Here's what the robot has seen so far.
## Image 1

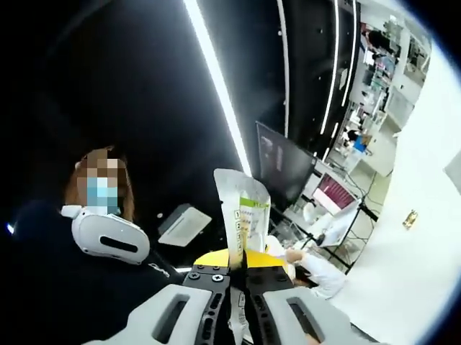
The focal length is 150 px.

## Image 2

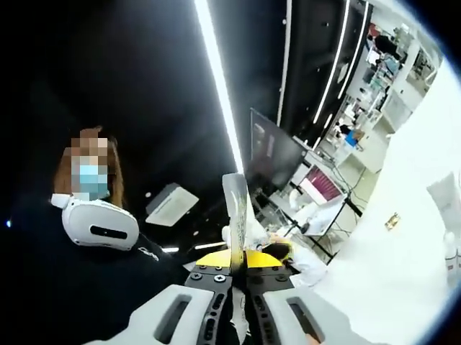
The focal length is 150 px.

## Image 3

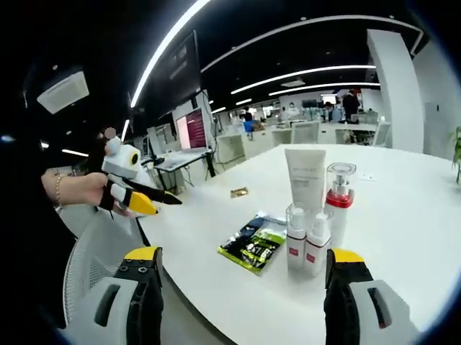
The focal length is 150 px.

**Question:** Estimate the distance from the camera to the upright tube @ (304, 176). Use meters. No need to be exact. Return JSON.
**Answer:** {"value_m": 0.2}

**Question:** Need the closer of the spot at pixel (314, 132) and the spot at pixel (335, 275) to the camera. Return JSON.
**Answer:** {"value": "spot at pixel (335, 275)"}

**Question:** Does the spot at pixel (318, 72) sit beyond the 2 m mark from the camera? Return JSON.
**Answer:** {"value": true}

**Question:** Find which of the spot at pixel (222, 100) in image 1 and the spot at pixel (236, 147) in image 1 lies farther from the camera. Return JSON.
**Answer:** {"value": "spot at pixel (236, 147) in image 1"}

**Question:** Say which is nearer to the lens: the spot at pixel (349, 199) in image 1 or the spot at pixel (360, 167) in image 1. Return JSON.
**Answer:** {"value": "spot at pixel (349, 199) in image 1"}

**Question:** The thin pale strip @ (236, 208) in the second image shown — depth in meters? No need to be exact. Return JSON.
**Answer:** {"value_m": 0.1}

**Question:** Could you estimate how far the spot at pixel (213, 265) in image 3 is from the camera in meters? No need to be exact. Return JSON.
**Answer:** {"value_m": 0.3}

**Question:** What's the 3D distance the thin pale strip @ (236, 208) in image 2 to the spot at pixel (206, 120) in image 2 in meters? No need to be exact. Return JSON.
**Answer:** {"value_m": 2.6}

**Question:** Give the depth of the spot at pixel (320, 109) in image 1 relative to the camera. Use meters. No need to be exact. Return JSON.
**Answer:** {"value_m": 4.2}

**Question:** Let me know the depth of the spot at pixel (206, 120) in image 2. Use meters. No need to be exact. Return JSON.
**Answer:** {"value_m": 2.4}

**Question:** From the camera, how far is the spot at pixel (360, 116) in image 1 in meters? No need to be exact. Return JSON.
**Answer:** {"value_m": 3.6}

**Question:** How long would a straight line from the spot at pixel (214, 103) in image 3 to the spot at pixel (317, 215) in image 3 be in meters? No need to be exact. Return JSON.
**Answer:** {"value_m": 5.8}

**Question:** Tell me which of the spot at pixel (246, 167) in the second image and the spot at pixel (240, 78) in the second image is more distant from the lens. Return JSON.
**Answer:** {"value": "spot at pixel (246, 167) in the second image"}

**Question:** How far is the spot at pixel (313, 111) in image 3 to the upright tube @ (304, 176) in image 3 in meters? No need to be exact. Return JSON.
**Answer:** {"value_m": 5.3}

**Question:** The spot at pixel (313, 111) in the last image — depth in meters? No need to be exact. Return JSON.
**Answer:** {"value_m": 4.3}

